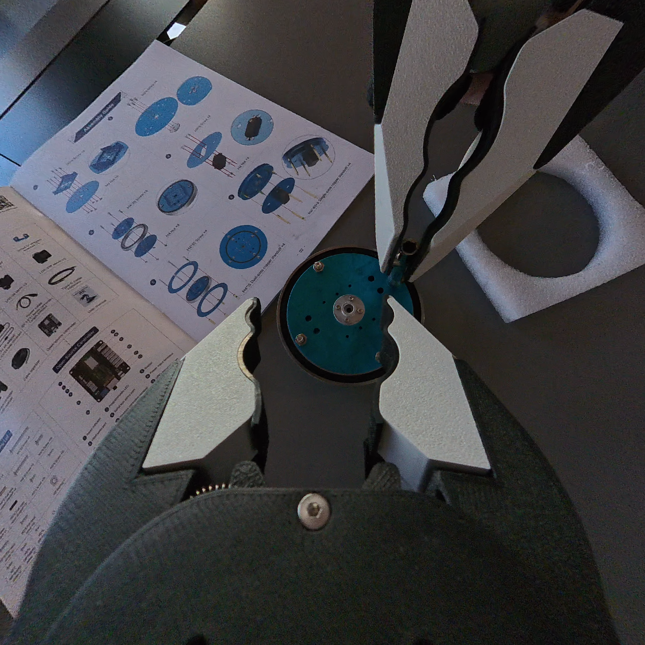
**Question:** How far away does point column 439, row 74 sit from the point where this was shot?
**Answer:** 3.9 inches

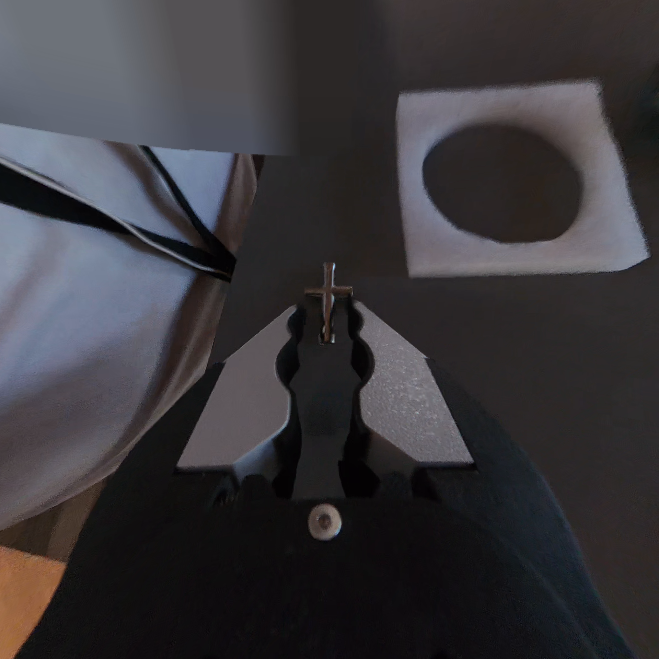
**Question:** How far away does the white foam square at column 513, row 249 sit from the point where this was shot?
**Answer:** 6.0 inches

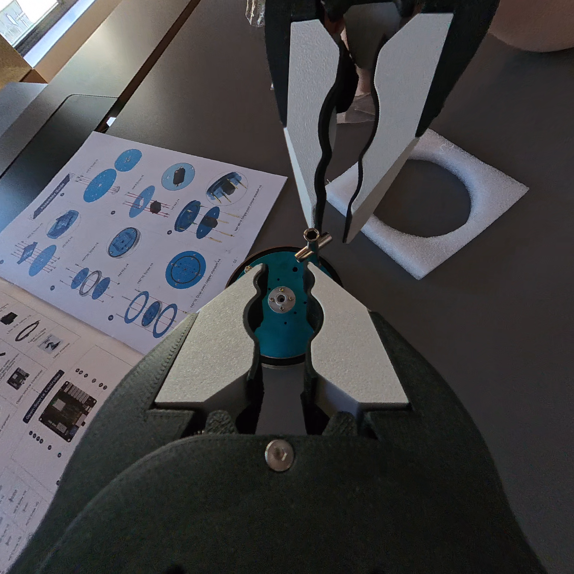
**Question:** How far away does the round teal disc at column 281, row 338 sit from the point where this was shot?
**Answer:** 6.5 inches

